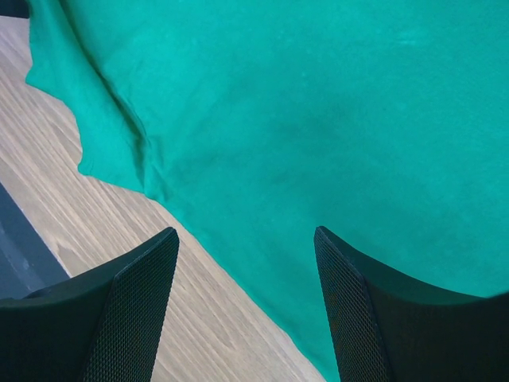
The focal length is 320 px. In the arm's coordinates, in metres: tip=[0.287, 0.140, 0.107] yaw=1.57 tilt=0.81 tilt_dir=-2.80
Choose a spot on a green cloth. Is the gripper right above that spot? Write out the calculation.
Green cloth: pixel (280, 118)
Where the gripper would land: (289, 205)
Error right in the image ~ -0.007 m
Error up in the image ~ 0.062 m
Image right, in the arm's axes = (cos(yaw), sin(yaw)) = (cos(1.57), sin(1.57)) = (0.001, 1.000)
Image up, in the arm's axes = (-sin(yaw), cos(yaw)) = (-1.000, 0.001)
Move = error right * image right + error up * image up = -0.007 * (0.001, 1.000) + 0.062 * (-1.000, 0.001) = (-0.062, -0.007) m
New position = tip + move = (0.287, 0.140) + (-0.062, -0.007) = (0.225, 0.133) m
Length of the move = sqrt((-0.062)**2 + (-0.007)**2) = 0.062 m
Lined up (within 0.02 m)? 0.062 >= 0.02, so no
